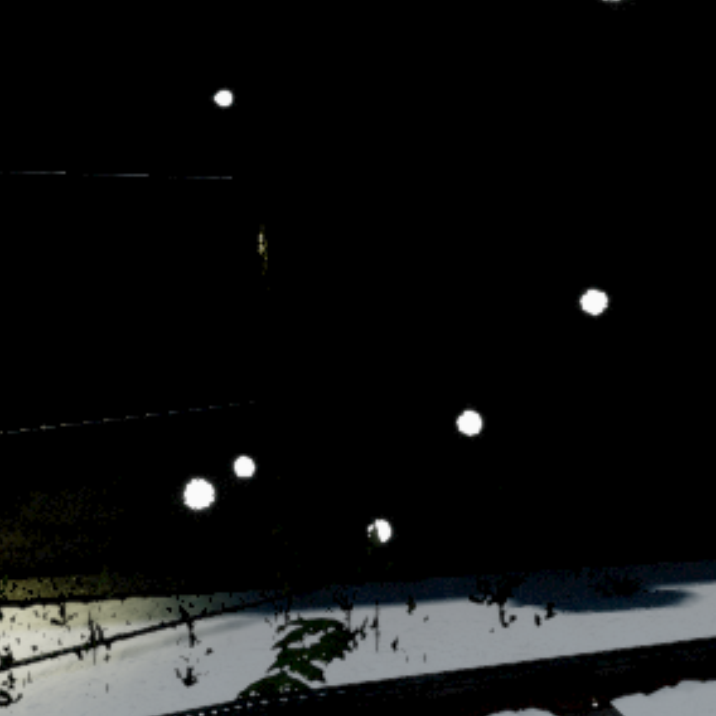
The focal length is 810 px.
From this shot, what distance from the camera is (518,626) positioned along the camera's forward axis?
4.76 m

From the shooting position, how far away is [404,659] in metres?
4.33

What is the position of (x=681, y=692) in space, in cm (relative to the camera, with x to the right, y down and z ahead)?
(143, 150, 387)

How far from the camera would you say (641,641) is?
14.6 feet

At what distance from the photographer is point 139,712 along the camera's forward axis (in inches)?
148

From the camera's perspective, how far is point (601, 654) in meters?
3.89

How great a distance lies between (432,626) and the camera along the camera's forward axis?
16.1 feet

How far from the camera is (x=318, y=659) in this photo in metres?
4.13

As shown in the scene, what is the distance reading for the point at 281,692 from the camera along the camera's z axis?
3553 mm

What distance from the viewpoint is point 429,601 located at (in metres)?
5.94
